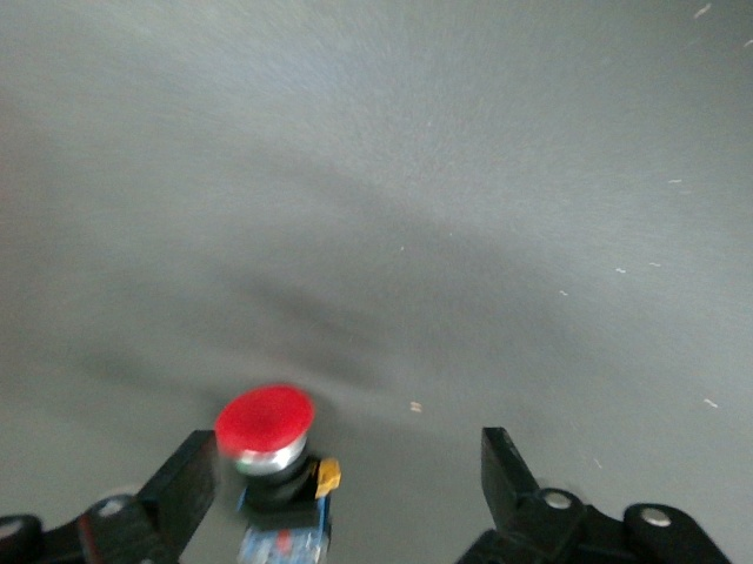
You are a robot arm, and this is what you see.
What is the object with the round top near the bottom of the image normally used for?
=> Being pressed as a switch
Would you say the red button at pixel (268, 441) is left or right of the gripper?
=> left
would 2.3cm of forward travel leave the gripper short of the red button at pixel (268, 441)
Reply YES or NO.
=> NO
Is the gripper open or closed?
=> The gripper is open
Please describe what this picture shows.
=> The picture shows the two black jaws of a gripper above a plain grey surface, with a red push button mounted on a black and blue base beside the left jaw.
